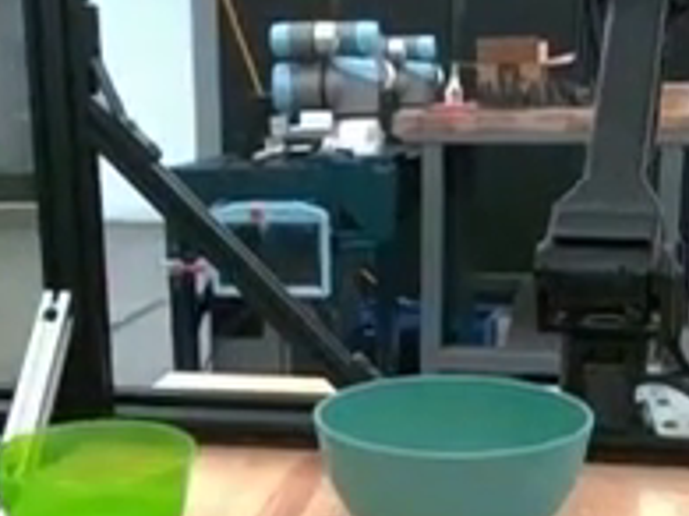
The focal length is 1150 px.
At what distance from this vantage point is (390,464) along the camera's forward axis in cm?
56.5

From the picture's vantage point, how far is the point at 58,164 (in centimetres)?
77.4

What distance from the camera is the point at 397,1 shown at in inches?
173.75

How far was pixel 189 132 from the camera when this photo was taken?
469.8 centimetres

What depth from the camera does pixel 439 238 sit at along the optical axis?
9.857 ft

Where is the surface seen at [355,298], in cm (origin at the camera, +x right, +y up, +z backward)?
(2.5, -11.4, -305.4)

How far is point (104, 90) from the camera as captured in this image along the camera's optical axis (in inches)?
30.94

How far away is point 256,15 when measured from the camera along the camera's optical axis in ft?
14.809

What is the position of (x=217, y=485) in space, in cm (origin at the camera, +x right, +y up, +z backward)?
(-8.1, -14.4, -70.5)

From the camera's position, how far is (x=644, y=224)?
0.720m

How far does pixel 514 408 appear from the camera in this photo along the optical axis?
674mm

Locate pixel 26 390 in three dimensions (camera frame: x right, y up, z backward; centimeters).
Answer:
(-20.9, -8.7, -73.5)
